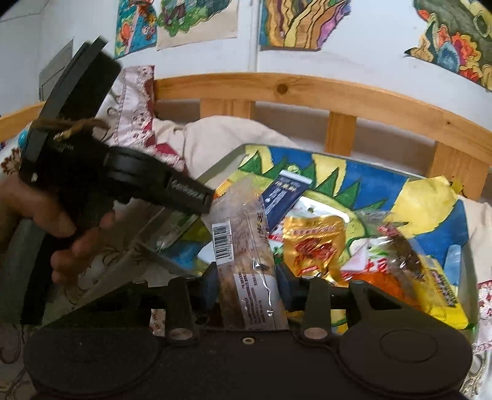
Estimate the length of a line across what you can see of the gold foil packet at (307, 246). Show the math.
Real size ≈ 5.7 cm
Opposite edges: (283, 247), (344, 245)
Size in pixels = √((344 − 283)² + (247 − 245)²) = 61 px
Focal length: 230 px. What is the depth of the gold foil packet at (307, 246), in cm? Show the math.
Distance from the camera = focal length × real size ÷ size in pixels = 230 × 5.7 ÷ 61 = 21.5 cm
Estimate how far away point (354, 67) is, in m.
0.322
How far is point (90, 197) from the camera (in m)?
0.117
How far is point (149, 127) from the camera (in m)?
0.392
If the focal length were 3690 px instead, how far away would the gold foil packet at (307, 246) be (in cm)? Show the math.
Distance from the camera = focal length × real size ÷ size in pixels = 3690 × 5.7 ÷ 61 = 344.8 cm
